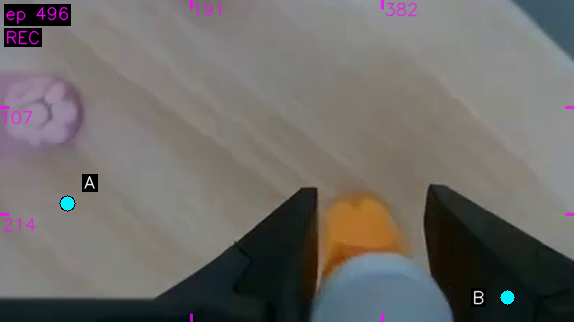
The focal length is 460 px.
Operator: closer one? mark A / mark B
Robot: Mark B
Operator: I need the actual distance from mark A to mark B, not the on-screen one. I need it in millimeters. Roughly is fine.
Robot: 134 mm
